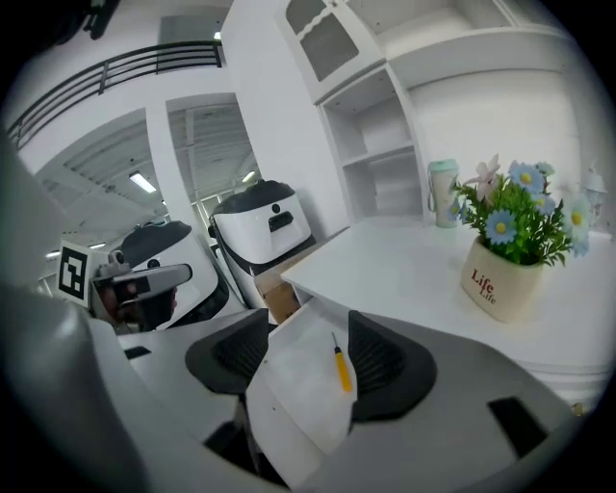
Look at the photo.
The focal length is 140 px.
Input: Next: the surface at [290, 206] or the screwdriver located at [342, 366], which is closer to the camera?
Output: The closer one is the screwdriver located at [342, 366].
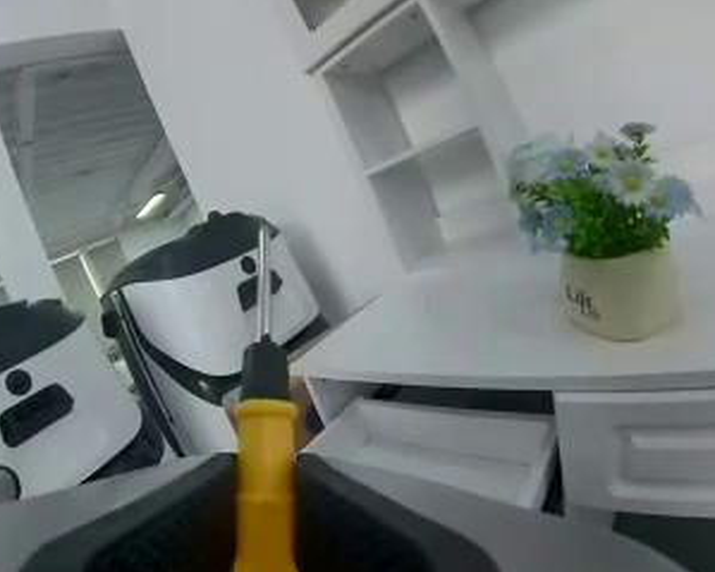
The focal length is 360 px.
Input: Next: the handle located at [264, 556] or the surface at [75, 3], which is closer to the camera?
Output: The closer one is the handle located at [264, 556].
